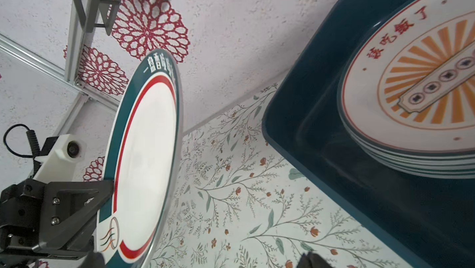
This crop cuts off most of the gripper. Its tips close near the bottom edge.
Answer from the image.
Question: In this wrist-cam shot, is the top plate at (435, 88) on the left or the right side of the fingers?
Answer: right

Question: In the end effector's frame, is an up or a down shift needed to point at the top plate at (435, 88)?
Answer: up

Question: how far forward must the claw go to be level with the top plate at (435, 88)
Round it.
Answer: 13 cm

